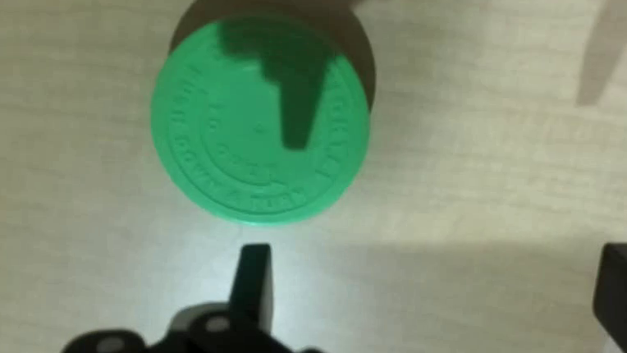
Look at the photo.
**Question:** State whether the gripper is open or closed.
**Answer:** The gripper is open, with its two black fingers spread apart.

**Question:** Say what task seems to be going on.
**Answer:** The gripper seems to be approaching the item with the green lid, perhaps to grasp it.

**Question:** Tell me which of the spot at (231, 87) and the spot at (375, 238) sits nearer to the lens.
**Answer:** the spot at (231, 87)

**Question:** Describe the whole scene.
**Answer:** A round green lid with raised lettering sits near the upper left, over a pale wood-grain surface. Black gripper fingers show at the bottom and right edges, and dark shadows fall across the lid and the surface.

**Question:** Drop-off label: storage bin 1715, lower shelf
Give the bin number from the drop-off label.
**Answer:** Bin 1715

